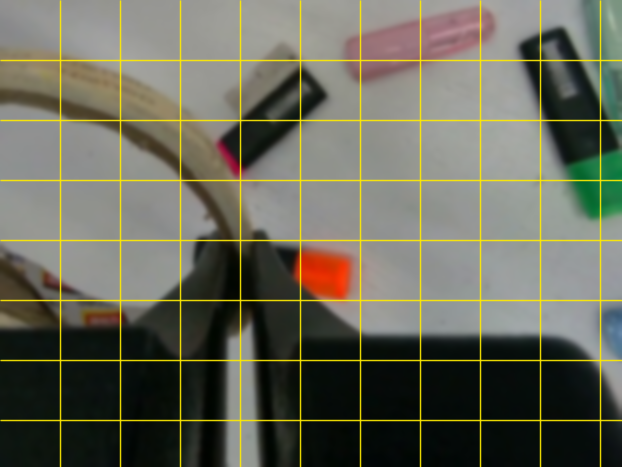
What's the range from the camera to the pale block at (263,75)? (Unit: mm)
327mm
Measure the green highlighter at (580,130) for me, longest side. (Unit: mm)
104mm
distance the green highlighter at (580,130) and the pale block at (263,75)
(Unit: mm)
183mm
